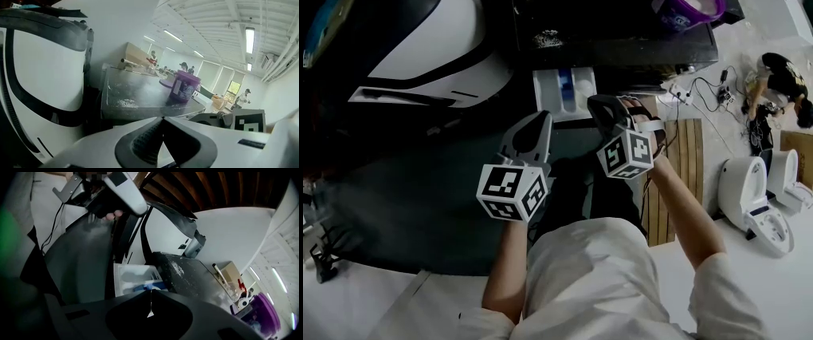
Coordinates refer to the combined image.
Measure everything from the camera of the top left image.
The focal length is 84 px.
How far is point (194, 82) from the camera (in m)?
0.458
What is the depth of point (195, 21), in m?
2.454
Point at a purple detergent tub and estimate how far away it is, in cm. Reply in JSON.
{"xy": [183, 86], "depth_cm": 46.6}
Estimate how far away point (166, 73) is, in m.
4.979
